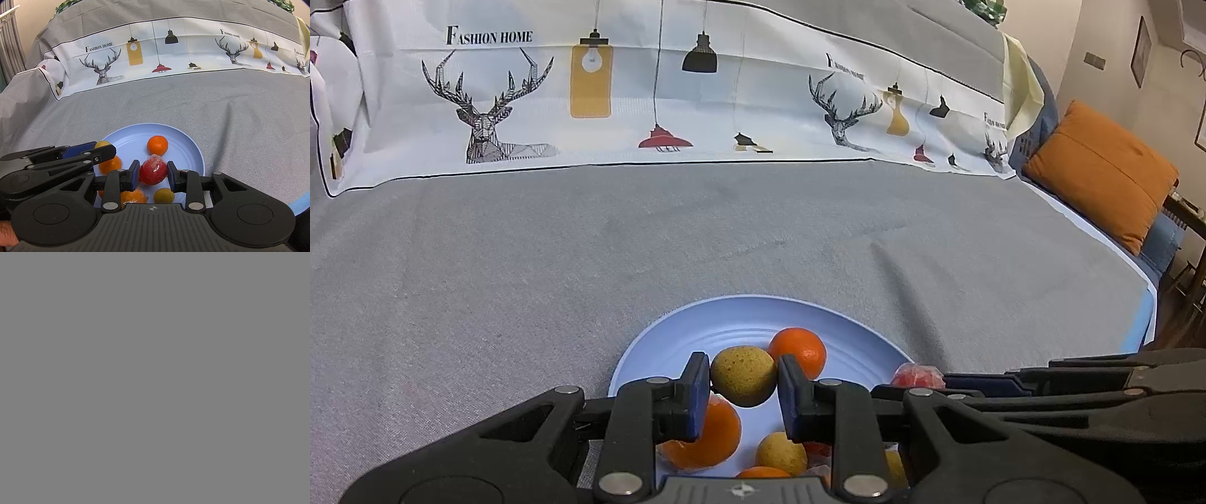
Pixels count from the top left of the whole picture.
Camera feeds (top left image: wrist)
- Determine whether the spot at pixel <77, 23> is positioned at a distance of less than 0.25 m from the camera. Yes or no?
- No.
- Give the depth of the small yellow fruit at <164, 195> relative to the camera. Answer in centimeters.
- Roughly 18.1 cm.
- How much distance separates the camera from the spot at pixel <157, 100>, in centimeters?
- It's 40.1 cm away.
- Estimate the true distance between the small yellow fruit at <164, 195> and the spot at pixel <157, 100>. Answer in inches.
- Around 10.9 in, point to point.
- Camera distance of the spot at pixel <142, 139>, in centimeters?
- Estimated at 28.9 cm.
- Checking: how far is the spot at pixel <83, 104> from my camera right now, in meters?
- 0.443 m, roughly.
